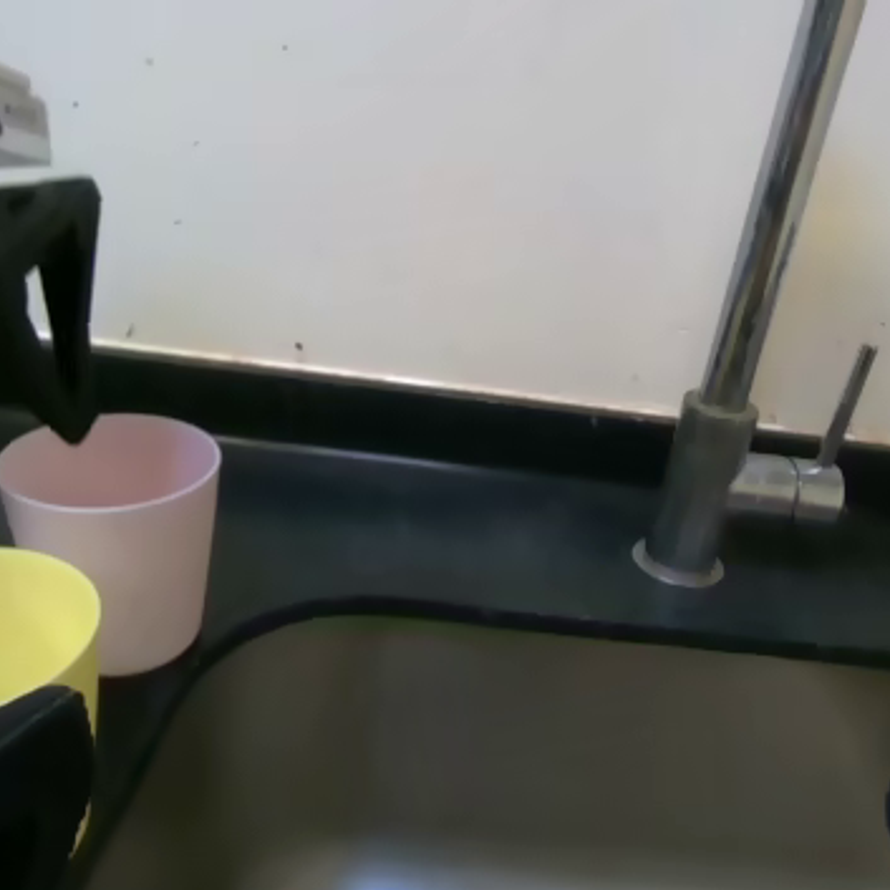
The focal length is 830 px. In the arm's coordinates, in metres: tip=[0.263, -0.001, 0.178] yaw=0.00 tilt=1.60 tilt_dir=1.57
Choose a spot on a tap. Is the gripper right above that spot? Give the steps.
Tap: at (722, 480)
Going straight down, the gripper lands: below the picture
Gap right in the picture ≈ 0.120 m
Gap up in the picture ≈ 0.291 m
Picture right, in the arm's axes = (cos(yaw), sin(yaw)) = (cos(0.00), sin(0.00)) = (1.000, 0.000)
Picture up, in the arm's axes = (-sin(yaw), cos(yaw)) = (0.000, 1.000)
Move = gap right * picture right + gap up * picture up = 0.120 * (1.000, 0.000) + 0.291 * (0.000, 1.000) = (0.120, 0.291) m
New position = tip + move = (0.263, -0.001) + (0.120, 0.291) = (0.383, 0.290) m
Distance to move = sqrt(0.120^2 + 0.291^2) = 0.315 m
Lined up (within 0.02 m)? 0.315 >= 0.02, so no
